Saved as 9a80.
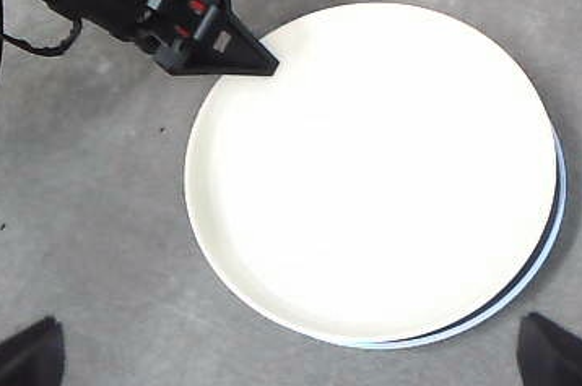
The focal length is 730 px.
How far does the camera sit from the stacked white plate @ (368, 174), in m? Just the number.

0.434

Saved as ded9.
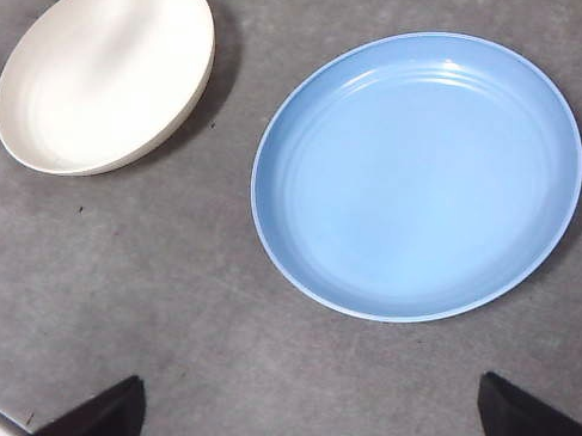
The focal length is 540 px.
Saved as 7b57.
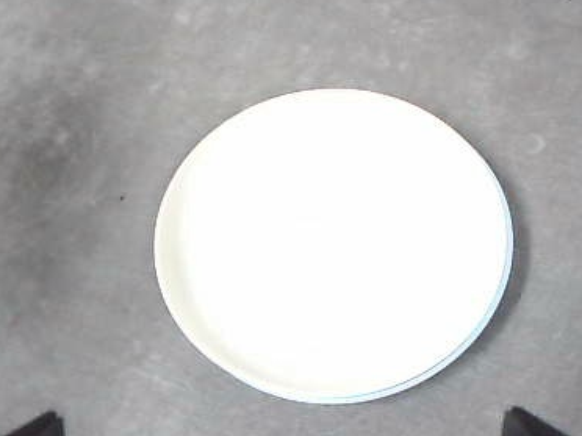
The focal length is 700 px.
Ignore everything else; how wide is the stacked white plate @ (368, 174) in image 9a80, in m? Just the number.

0.219

